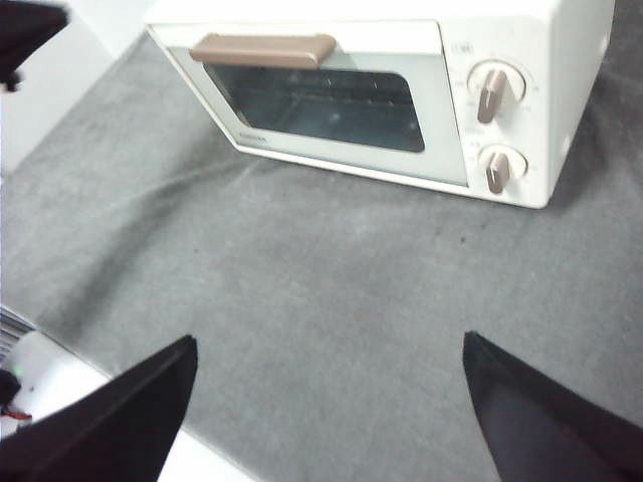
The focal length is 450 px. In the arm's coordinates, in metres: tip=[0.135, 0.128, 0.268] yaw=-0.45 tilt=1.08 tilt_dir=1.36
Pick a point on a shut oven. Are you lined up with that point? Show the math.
Shut oven: pixel (402, 90)
Going straight down, the gripper lands: below the picture
Offset right in the picture ≈ 0.015 m
Offset up in the picture ≈ 0.248 m
Picture right, in the arm's axes = (cos(yaw), sin(yaw)) = (cos(-0.45), sin(-0.45)) = (0.900, -0.435)
Picture up, in the arm's axes = (-sin(yaw), cos(yaw)) = (0.435, 0.900)
Move = offset right * picture right + offset up * picture up = 0.015 * (0.900, -0.435) + 0.248 * (0.435, 0.900) = (0.121, 0.217) m
New position = tip + move = (0.135, 0.128) + (0.121, 0.217) = (0.256, 0.345) m
Length of the move = sqrt(0.121^2 + 0.217^2) = 0.248 m
Lined up (within 0.02 m)? 0.248 >= 0.02, so no
